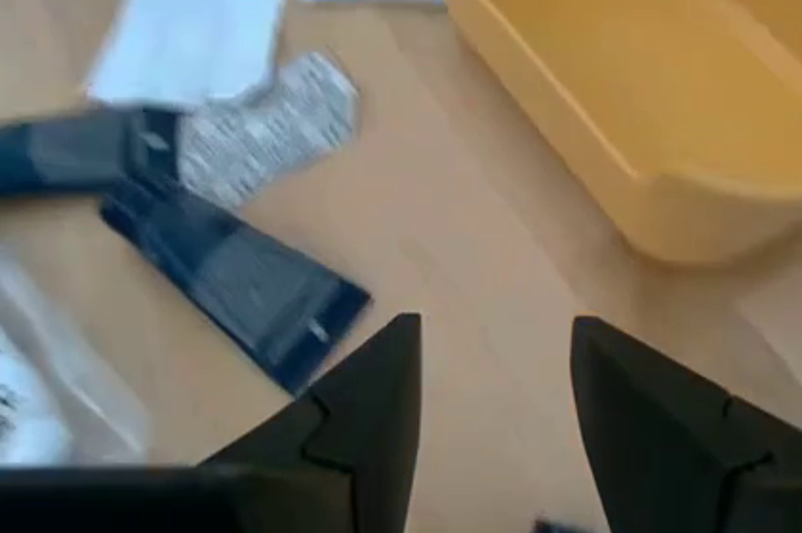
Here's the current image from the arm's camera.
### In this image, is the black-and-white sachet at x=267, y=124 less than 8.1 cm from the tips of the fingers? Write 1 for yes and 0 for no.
0

